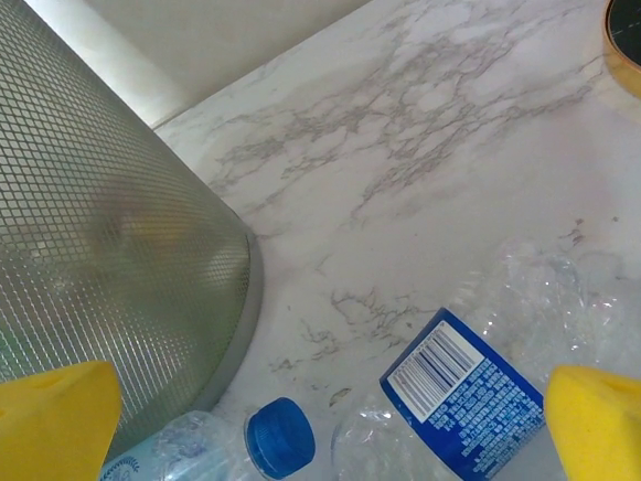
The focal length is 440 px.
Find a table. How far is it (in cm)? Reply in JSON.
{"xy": [439, 118], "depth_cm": 31.5}
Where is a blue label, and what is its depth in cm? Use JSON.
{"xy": [468, 387], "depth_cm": 15.4}
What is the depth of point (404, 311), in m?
0.245
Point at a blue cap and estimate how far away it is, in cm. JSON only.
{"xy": [280, 436], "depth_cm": 19.3}
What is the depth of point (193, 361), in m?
0.246
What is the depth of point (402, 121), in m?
0.333
